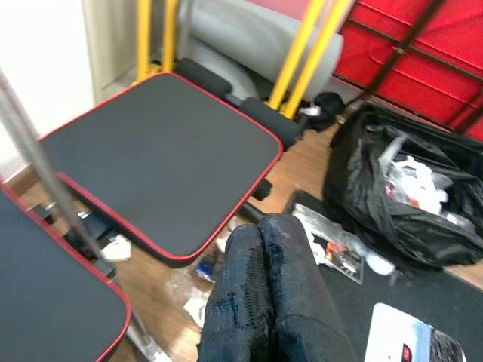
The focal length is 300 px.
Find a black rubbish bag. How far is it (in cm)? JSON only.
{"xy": [415, 237], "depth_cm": 87.0}
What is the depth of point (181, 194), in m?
0.425
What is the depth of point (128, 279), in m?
0.733
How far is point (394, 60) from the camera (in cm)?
111.1
